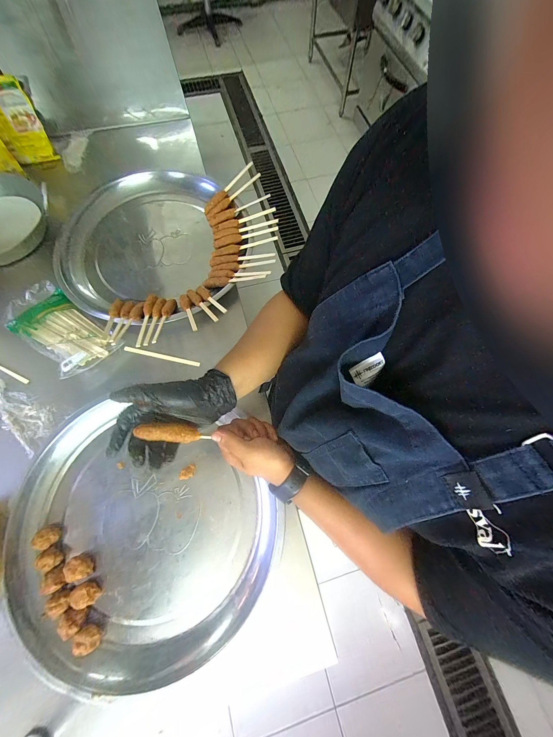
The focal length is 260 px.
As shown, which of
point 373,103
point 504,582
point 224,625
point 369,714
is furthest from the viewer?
point 373,103

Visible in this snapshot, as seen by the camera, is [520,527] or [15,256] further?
[15,256]

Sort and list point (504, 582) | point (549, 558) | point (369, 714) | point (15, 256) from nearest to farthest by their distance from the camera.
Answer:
point (549, 558) < point (504, 582) < point (15, 256) < point (369, 714)

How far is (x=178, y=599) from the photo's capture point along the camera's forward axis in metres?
0.458

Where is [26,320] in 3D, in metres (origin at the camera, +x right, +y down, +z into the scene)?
(-0.579, -0.111, 0.610)

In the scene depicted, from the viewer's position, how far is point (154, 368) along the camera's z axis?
60.1cm

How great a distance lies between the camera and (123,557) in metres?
0.479

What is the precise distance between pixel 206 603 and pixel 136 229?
876 millimetres

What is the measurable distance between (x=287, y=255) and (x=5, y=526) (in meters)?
0.755

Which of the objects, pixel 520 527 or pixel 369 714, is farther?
pixel 369 714

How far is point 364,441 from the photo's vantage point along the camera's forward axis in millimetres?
240

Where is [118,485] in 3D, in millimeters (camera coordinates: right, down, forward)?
(-310, 229, 517)

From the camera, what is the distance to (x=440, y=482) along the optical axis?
19.5cm

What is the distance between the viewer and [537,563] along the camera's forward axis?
15.7 centimetres

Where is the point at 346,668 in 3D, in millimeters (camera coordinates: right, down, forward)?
(305, 1304, 1145)

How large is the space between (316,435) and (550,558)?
0.189 meters

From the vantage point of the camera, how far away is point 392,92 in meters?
1.471

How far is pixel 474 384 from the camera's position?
0.184 metres

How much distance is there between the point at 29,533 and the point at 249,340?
0.540m

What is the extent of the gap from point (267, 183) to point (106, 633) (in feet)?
3.266

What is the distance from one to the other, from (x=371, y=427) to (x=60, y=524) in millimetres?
622

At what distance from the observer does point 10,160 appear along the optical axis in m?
0.730

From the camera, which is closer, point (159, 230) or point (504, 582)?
point (504, 582)
